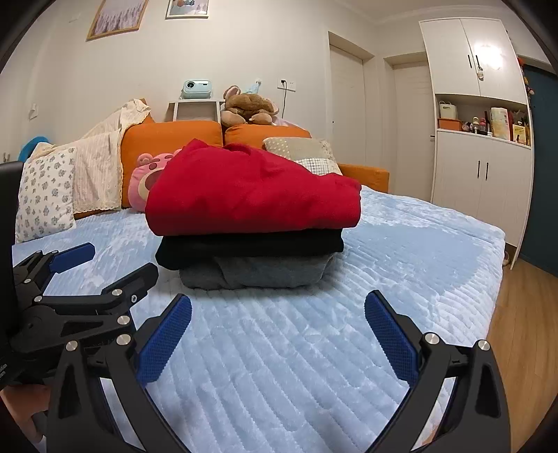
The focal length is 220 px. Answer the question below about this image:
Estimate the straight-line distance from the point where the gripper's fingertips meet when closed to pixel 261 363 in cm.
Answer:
10.0

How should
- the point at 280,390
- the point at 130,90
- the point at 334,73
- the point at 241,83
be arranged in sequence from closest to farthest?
1. the point at 280,390
2. the point at 130,90
3. the point at 241,83
4. the point at 334,73

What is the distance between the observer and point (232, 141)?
114.1cm

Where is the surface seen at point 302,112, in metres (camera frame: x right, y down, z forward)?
(0.191, -0.989, 1.566)

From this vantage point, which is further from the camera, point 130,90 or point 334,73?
point 334,73

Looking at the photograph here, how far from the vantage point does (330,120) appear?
1.726m

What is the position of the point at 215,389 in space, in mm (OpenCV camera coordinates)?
(-56, 137, 143)

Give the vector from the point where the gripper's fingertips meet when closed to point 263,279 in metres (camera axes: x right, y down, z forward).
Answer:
(-0.022, 0.026, 0.149)

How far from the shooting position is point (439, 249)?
377 millimetres

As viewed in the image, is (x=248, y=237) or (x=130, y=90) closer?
(x=248, y=237)

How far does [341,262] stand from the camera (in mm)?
354

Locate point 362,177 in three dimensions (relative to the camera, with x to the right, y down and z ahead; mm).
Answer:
(477, -310, 1133)

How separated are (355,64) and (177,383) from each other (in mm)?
2952

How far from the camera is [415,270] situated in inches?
12.17

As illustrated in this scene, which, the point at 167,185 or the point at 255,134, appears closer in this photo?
the point at 167,185

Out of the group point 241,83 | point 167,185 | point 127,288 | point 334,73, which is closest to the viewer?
point 127,288

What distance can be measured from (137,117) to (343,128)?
1.935 m

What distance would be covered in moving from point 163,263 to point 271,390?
207 millimetres

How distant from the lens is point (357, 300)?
10.15 inches

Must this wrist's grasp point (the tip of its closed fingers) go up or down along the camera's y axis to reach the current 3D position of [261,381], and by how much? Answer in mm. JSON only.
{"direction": "down", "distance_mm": 96}

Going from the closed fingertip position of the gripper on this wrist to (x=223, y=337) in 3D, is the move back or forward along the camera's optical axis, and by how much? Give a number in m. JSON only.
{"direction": "forward", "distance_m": 0.076}

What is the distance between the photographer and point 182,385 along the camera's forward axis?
0.460 feet

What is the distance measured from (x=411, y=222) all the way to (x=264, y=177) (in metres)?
0.504

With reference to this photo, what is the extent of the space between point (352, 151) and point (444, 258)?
212.7 centimetres

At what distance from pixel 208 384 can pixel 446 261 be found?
44.5cm

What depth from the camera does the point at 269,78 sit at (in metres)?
1.345

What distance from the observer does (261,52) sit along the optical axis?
4.053 ft
